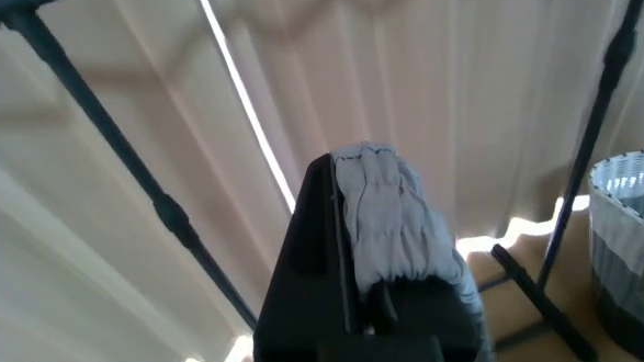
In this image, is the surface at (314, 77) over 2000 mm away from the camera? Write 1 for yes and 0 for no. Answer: 0
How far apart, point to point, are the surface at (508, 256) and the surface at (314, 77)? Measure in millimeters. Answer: 934 mm
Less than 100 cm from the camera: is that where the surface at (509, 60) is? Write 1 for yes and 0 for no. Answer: 1
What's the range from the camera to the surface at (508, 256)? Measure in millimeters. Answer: 1198 mm
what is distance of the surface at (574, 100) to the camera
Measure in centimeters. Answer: 93.4 cm
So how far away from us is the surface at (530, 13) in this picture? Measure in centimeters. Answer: 72.8 cm
